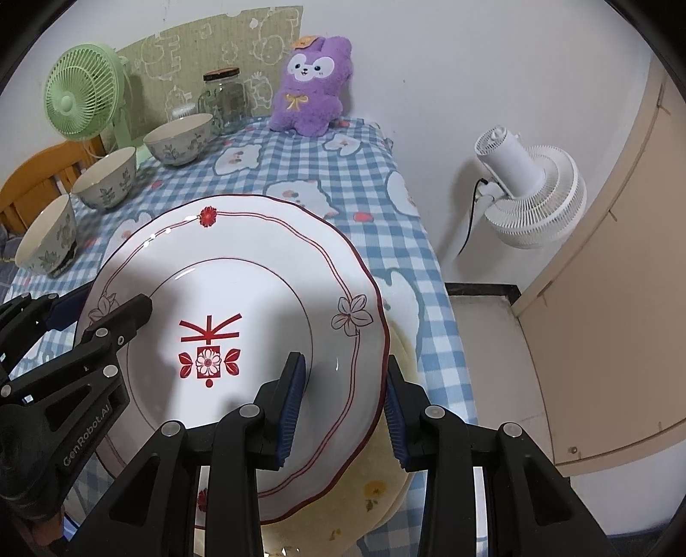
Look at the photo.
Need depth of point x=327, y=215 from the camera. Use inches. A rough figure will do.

I'd estimate 11 in.

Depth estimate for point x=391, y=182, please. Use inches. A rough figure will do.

Maybe 13 in.

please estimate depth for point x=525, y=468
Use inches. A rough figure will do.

Around 2 in.

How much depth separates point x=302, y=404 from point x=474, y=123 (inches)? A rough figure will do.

About 15 in further away.

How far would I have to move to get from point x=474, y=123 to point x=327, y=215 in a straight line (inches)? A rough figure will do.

Straight line: 21 in.

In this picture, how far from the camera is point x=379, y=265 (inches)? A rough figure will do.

About 10 in.

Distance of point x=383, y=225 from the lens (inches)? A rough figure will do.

Estimated at 11 in.

